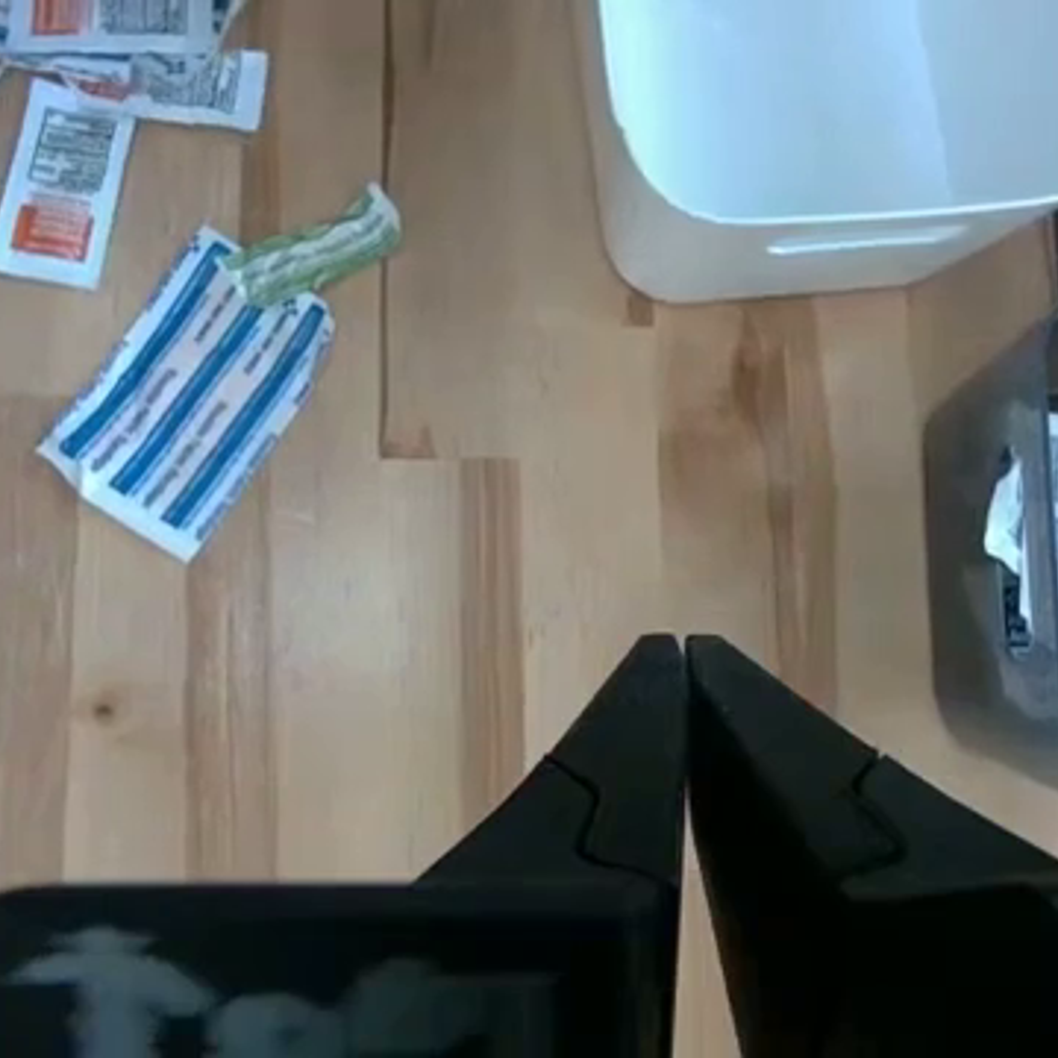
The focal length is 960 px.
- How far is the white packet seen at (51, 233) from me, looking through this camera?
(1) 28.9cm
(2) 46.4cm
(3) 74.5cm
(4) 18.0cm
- (1) 28.9cm
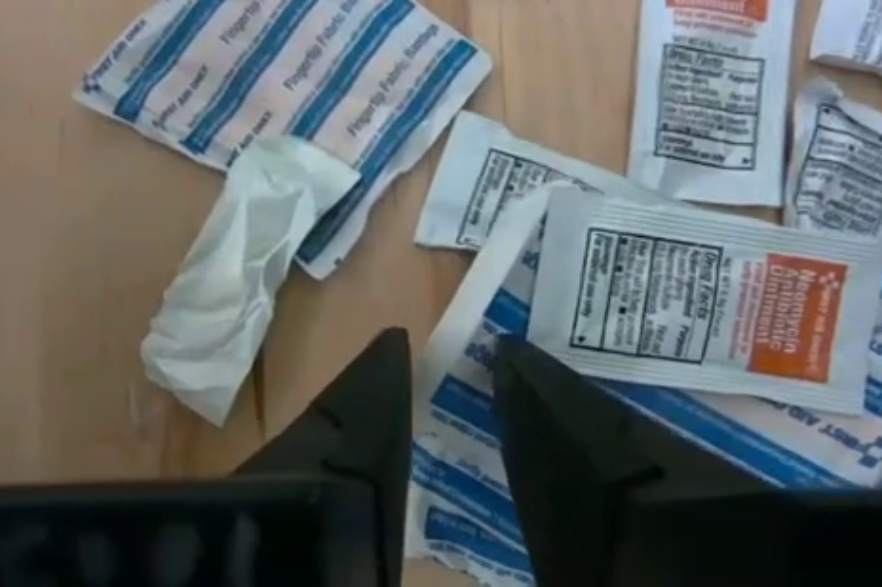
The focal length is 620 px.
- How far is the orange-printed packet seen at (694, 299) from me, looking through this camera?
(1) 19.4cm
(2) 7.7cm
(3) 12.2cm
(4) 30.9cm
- (3) 12.2cm
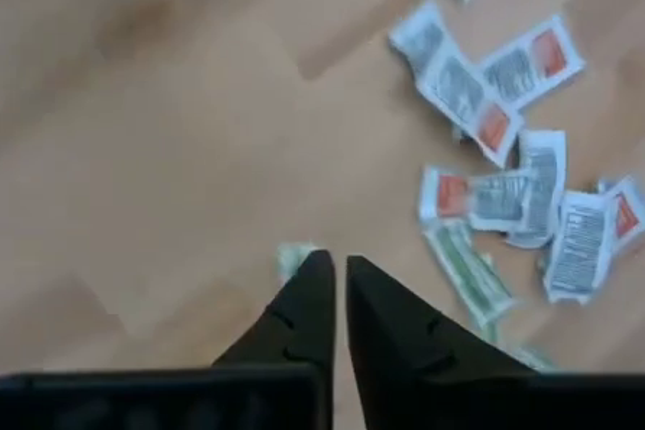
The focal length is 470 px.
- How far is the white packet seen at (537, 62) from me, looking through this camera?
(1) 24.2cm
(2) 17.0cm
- (1) 24.2cm
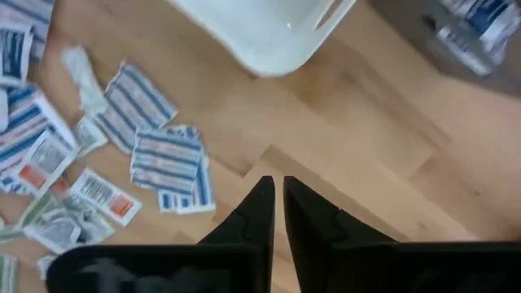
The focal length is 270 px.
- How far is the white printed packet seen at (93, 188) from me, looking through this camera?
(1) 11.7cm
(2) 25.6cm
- (2) 25.6cm
